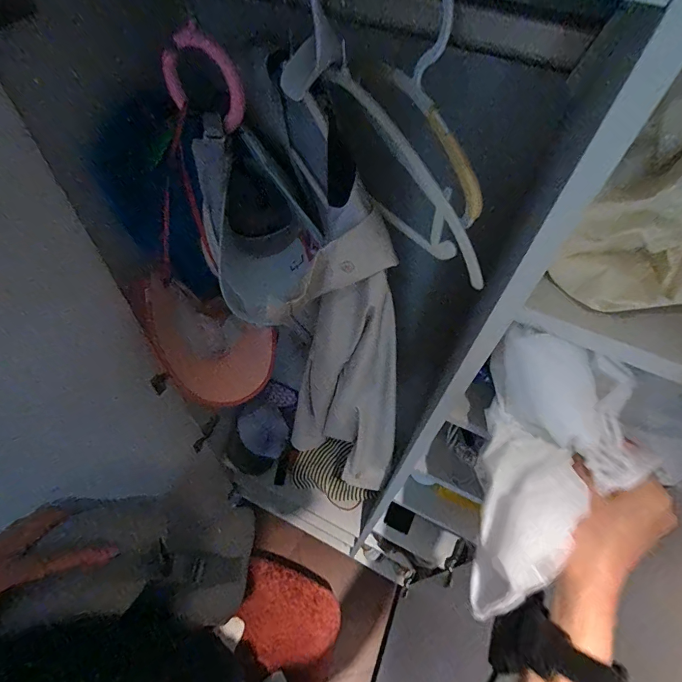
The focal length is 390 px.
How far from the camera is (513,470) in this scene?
338mm

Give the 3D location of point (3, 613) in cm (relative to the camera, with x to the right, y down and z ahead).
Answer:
(-24.9, 20.2, 28.9)

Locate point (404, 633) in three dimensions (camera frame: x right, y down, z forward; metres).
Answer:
(0.236, 1.078, 1.442)

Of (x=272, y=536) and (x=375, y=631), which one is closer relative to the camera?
(x=375, y=631)

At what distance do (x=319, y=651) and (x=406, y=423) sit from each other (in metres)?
0.955

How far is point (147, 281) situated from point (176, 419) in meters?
0.394

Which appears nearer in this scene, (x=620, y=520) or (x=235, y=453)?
(x=620, y=520)

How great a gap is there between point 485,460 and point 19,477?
2.841 feet

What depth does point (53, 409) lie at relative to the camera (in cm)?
71.4

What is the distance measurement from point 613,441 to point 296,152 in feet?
1.645

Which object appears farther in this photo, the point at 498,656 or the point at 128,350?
the point at 128,350

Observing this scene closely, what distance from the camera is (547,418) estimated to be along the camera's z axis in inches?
14.03

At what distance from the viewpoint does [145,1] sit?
342mm

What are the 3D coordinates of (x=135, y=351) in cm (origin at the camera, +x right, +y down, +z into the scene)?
(-38.0, 1.9, 72.4)

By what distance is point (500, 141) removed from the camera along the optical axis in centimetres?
36.1

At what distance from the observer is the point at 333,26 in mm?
357

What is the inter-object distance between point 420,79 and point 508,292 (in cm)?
21.8

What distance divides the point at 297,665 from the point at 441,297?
1206 mm

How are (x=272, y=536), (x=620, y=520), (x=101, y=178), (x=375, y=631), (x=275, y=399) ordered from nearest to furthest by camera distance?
(x=620, y=520)
(x=101, y=178)
(x=275, y=399)
(x=375, y=631)
(x=272, y=536)

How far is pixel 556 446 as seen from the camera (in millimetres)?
348

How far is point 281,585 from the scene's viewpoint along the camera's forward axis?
1.247 metres

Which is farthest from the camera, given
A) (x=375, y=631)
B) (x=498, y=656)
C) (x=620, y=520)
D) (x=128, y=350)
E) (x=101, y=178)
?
(x=375, y=631)

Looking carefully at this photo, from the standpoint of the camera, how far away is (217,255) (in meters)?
0.566
